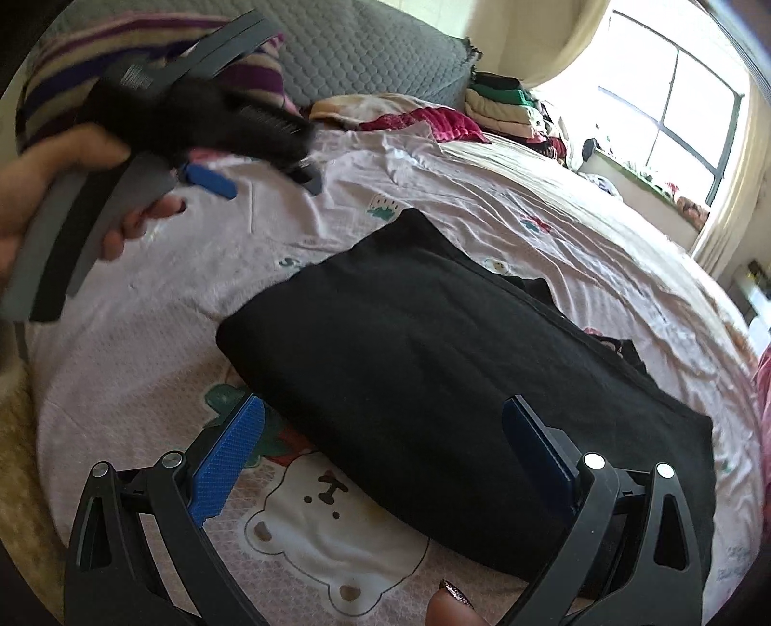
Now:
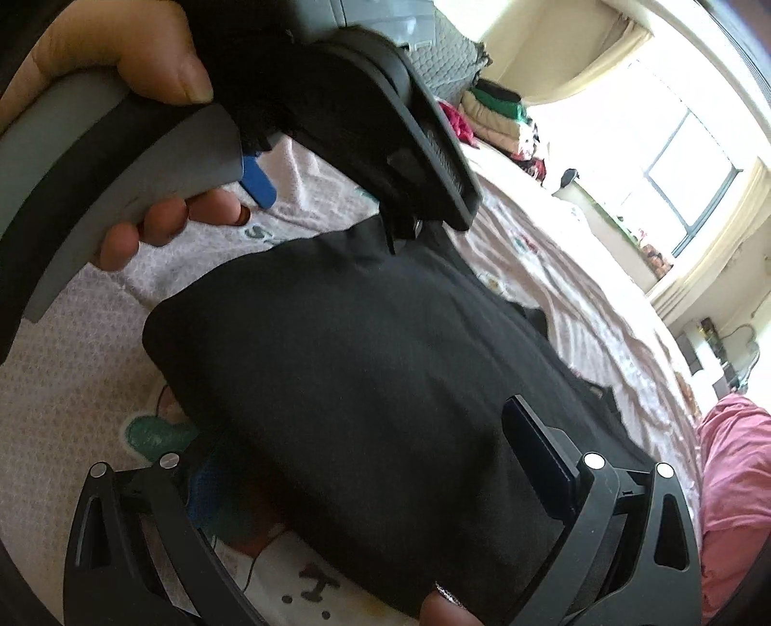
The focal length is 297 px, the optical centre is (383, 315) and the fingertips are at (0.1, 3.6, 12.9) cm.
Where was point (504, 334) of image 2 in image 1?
[492, 303]
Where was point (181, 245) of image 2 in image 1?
[234, 278]
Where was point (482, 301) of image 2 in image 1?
[472, 280]
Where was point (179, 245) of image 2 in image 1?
[232, 278]
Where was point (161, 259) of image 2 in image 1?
[221, 289]
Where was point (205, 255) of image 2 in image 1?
[251, 283]
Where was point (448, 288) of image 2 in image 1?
[438, 274]
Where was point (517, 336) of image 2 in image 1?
[510, 305]
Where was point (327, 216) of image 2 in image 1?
[343, 240]
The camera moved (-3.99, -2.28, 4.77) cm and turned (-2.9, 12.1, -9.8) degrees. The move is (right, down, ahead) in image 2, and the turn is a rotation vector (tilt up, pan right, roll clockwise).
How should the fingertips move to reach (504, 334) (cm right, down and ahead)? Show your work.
In image 1: (492, 303)
Lens distortion: small
With the camera's turn undone = (492, 303) rotated by (2.9, -12.1, 9.8) degrees = (427, 302)
Parallax in x = 427 - 504 = -77 px
Pixels from centre = 427 - 383 = 44 px
Depth = (focal length * move right - pixels from centre * move ahead) / parallax = (297 * (-3.99) - 44 * 4.77) / (-77) = (-1185.03 - 209.88) / (-77) = -1394.91 / (-77) = 18.1 cm
Right of the camera: about 7.9 cm
Down from the camera: about 1.2 cm
From the fingertips = (right, down, depth) - fingertips = (7.9, 1.2, 18.1) - (0.1, 3.6, 12.9) = (7.8, -2.4, 5.2) cm
If I closed now, would that point be between the fingertips? no
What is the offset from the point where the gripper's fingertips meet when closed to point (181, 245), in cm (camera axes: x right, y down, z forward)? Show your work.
In image 1: (234, 278)
Lens distortion: too large to triangulate
Depth by eye: about 13.1 cm
Right of the camera: about -11.0 cm
Down from the camera: about -3.8 cm
From the fingertips = (right, down, depth) - fingertips = (-11.0, -3.8, 13.1) - (0.1, 3.6, 12.9) = (-11.1, -7.4, 0.2) cm
If I closed now, would that point be between the fingertips? no
